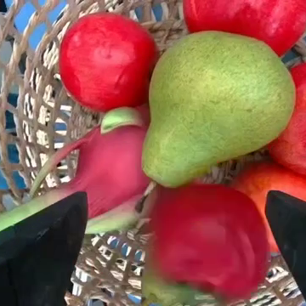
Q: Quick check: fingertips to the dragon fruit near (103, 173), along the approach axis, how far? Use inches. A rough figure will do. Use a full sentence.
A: Only counting the approach direction, the dragon fruit near (103, 173) is forward of the fingertip plane by 3 inches.
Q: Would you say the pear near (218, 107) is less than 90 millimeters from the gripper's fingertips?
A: Yes.
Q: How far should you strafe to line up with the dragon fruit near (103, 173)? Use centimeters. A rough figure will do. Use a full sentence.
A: Taken left-right from the claw, the dragon fruit near (103, 173) is located 4 centimeters to the left.
